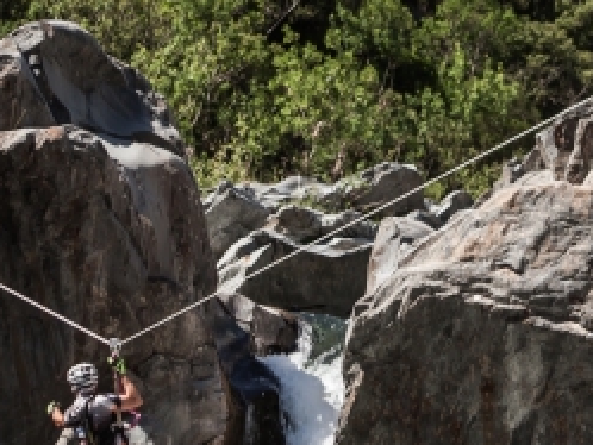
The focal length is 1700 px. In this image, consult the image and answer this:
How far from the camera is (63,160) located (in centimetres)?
2006

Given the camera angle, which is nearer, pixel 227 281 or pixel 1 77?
pixel 1 77

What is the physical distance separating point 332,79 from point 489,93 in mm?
6923

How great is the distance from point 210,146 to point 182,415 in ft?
85.7

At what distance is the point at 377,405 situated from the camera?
13811mm

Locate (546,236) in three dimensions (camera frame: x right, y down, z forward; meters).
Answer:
(2.02, 0.12, 13.68)

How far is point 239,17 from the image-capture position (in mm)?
48660

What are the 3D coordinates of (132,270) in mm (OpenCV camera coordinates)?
(-1965, 569, 20364)

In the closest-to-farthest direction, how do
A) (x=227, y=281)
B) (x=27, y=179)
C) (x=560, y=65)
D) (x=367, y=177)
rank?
(x=27, y=179), (x=227, y=281), (x=367, y=177), (x=560, y=65)

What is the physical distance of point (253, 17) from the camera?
48338 millimetres

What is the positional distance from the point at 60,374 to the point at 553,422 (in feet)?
27.9

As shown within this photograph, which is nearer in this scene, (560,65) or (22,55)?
(22,55)

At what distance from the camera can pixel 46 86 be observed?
22191 mm

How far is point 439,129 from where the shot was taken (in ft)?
166

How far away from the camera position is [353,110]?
47.2 m

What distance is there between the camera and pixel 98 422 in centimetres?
1648

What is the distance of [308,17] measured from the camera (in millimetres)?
54383

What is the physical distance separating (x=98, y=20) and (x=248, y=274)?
671 inches

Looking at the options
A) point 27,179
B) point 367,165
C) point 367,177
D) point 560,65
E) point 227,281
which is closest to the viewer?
point 27,179

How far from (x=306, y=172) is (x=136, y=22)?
611 cm

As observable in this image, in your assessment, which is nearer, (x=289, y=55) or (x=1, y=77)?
(x=1, y=77)

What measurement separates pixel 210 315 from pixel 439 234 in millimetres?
8184

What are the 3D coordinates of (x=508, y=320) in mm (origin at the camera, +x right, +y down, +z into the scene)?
(1663, 765, 13280)
